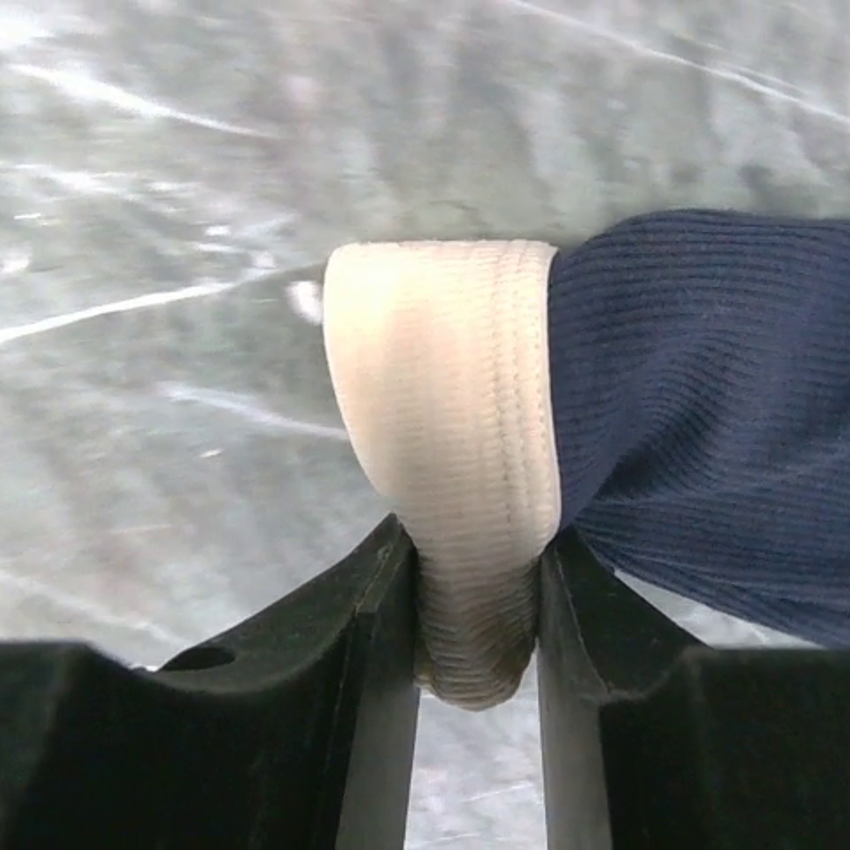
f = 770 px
Question: How wide is the cream waistband at pixel (447,408), so I know how far to open the claw? In centimeters, please. A rough figure will do.
Answer: Approximately 3 cm

Question: Find the distance between the cream waistband at pixel (447,408) and the camera. In centimeters, please. A rough figure will do.
Answer: Approximately 12 cm

Question: how long is the cream waistband at pixel (447,408)
In centimeters, please. A rough figure will do.
Answer: Approximately 8 cm

